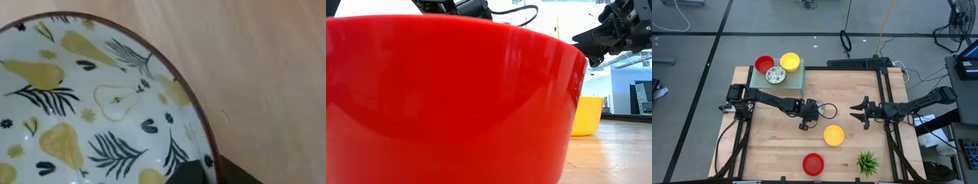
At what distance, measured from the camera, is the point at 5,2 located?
188 millimetres

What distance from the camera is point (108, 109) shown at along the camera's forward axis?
0.414 ft

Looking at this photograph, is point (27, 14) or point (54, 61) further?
point (27, 14)

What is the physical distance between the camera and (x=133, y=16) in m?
0.16

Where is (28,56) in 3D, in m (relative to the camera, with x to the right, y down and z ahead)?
(-0.053, -0.014, 0.120)

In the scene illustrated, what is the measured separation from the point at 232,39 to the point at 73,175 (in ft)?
0.33

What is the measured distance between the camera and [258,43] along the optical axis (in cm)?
14.3

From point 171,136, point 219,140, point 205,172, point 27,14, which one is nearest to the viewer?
point 205,172

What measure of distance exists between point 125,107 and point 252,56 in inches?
2.64

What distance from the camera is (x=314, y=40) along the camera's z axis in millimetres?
137

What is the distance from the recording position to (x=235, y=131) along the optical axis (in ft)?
0.46

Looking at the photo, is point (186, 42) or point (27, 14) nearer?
point (186, 42)

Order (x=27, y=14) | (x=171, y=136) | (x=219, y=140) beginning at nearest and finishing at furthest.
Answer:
1. (x=171, y=136)
2. (x=219, y=140)
3. (x=27, y=14)

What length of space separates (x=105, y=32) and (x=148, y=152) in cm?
5.1

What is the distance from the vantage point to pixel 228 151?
0.456 ft

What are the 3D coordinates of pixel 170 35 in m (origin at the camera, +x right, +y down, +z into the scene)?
(0.004, -0.029, 0.156)

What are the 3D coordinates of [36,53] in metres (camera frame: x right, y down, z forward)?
(-0.050, -0.015, 0.119)

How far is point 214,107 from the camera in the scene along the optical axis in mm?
144

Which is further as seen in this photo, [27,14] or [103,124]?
[27,14]

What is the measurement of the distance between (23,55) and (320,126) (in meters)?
0.13

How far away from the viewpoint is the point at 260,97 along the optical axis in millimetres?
139

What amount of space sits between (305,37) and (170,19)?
0.221 feet

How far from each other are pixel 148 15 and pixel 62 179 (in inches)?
3.67
